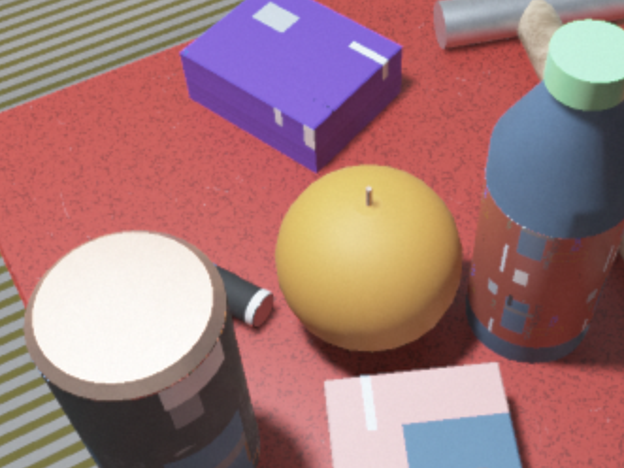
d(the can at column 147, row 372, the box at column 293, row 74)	0.240 m
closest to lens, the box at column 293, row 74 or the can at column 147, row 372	The can
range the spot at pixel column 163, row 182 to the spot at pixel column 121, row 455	0.201 m
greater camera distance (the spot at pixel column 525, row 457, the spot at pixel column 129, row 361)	The spot at pixel column 525, row 457
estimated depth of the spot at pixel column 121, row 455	0.331 m
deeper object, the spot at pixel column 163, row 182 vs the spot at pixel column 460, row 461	The spot at pixel column 163, row 182
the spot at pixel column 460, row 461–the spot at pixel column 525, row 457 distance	0.045 m
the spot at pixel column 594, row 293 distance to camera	0.391 m
